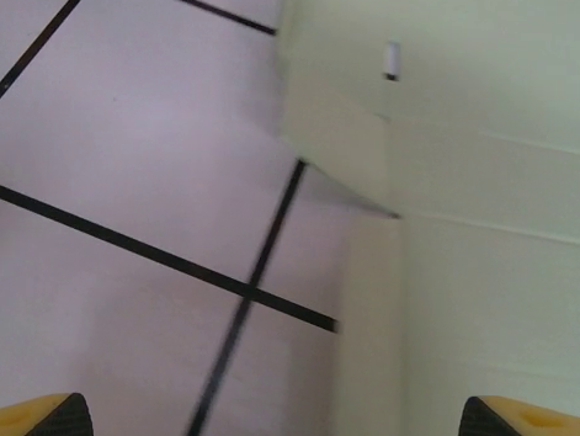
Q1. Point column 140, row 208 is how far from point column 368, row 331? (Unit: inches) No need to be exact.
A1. about 3 in

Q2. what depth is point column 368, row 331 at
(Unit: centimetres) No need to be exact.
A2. about 14 cm

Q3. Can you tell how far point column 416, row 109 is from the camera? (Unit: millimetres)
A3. about 184 mm

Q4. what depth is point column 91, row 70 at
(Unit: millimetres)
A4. about 165 mm

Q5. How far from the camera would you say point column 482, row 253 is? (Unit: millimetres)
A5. about 161 mm

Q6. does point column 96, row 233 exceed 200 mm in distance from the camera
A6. nope

